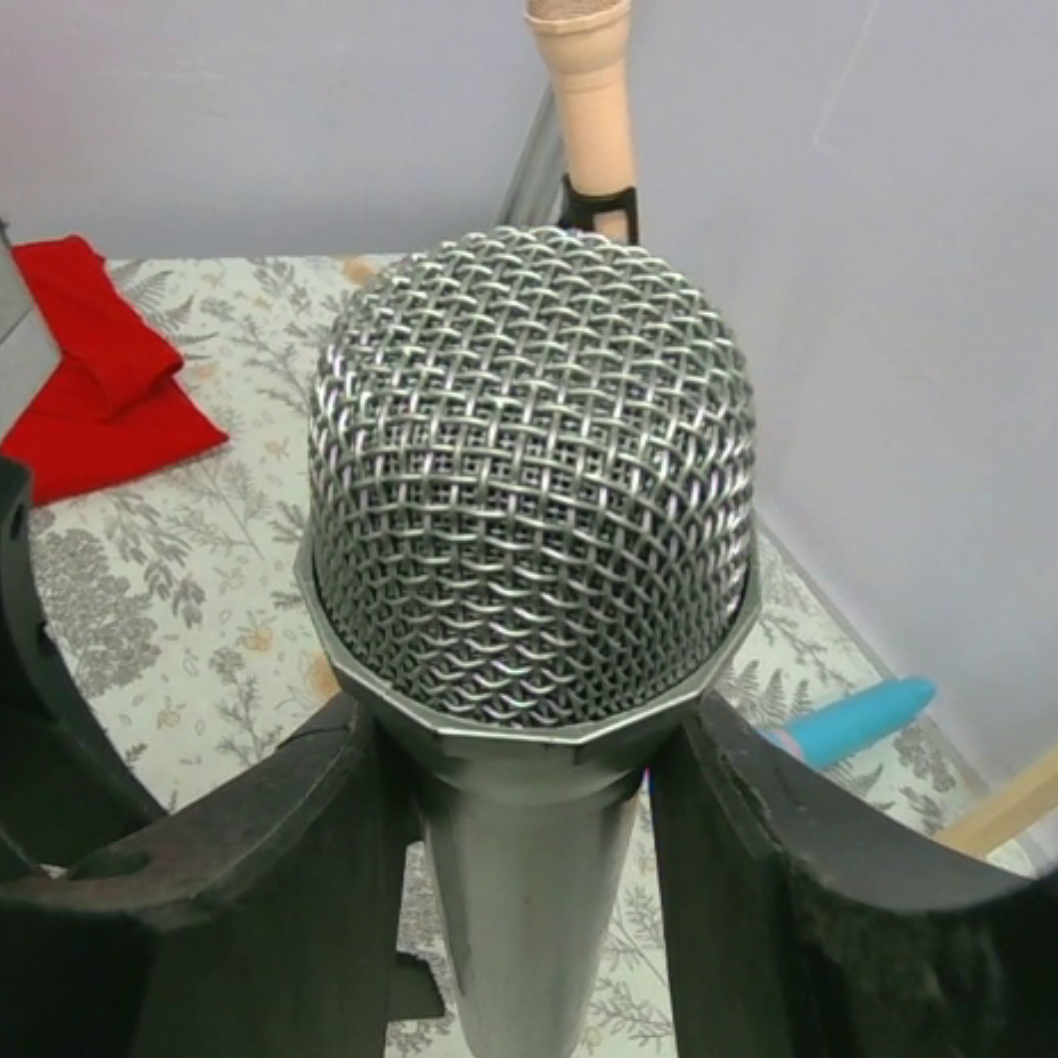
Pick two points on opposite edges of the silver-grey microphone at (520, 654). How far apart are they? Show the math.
True size ≈ 4.1 cm
Edge pixels: (329, 660), (737, 649)
Size in the image = sqrt((737 - 329)^2 + (660 - 649)^2) = 408 px
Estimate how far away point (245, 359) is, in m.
0.676
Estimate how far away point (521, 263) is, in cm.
9.3
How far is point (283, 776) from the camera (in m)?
0.098
